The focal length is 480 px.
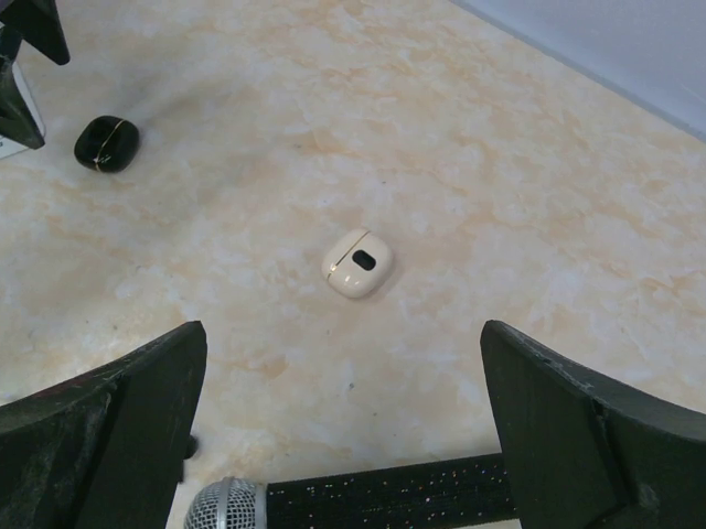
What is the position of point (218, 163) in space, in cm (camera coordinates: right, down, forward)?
(-11.9, -9.0, 42.6)

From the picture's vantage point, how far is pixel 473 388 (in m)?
0.347

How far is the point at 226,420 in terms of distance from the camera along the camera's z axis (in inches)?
13.06

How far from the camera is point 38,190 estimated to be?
0.408m

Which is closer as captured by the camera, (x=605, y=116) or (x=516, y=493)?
(x=516, y=493)

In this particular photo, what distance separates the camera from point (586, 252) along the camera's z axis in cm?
39.9

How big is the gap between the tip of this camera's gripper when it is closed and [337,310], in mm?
221

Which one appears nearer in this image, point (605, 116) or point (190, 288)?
point (190, 288)

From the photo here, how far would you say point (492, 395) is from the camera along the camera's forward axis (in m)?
0.138

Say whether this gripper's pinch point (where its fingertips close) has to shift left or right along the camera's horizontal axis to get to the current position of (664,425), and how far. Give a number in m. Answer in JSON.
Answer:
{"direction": "right", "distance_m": 0.050}

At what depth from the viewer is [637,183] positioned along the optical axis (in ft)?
1.422

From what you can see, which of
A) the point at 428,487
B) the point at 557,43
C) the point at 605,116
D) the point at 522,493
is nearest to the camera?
the point at 522,493

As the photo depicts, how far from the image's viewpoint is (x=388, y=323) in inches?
14.44

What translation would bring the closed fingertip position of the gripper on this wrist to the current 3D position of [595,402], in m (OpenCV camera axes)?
(0.046, 0.003, -0.066)

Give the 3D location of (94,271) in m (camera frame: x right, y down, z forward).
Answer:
(-0.205, 0.006, 0.377)

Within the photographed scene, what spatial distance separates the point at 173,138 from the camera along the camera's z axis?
0.437 meters

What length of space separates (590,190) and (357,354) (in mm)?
261

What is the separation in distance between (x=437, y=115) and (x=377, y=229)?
5.59 inches

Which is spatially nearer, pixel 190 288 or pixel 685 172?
pixel 190 288

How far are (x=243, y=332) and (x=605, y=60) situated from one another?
46.0 cm

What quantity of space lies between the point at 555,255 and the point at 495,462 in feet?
0.605

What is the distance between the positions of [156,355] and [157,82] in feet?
1.422

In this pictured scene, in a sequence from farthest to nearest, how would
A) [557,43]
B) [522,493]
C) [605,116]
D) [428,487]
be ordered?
[557,43] → [605,116] → [428,487] → [522,493]

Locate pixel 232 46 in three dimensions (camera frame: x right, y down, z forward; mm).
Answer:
(-124, -224, 491)

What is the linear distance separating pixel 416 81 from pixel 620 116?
0.205 metres

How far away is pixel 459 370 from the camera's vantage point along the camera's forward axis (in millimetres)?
353

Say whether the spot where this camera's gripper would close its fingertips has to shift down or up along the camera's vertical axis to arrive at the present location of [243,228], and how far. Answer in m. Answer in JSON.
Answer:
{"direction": "up", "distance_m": 0.051}
